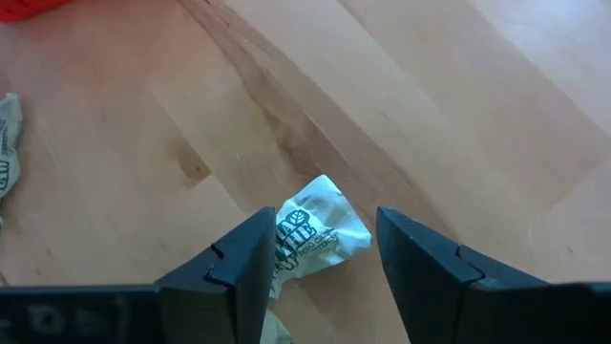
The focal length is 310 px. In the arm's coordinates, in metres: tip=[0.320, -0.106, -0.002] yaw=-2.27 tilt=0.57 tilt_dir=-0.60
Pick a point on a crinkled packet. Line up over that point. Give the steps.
Crinkled packet: pixel (323, 234)
Spot straight below the gripper: (333, 223)
Error right in the image ≈ -0.004 m
Error up in the image ≈ -0.003 m
Image right, in the arm's axes = (cos(yaw), sin(yaw)) = (cos(-2.27), sin(-2.27)) = (-0.644, -0.765)
Image up, in the arm's axes = (-sin(yaw), cos(yaw)) = (0.765, -0.644)
Move = error right × image right + error up × image up = -0.004 × (-0.644, -0.765) + (-0.003) × (0.765, -0.644) = (0.000, 0.005) m
New position = tip + move = (0.320, -0.106) + (0.000, 0.005) = (0.320, -0.101) m
Distance to move = √(0.000² + 0.005²) = 0.005 m
Lined up already (within 0.02 m)? 0.005 < 0.02, so yes
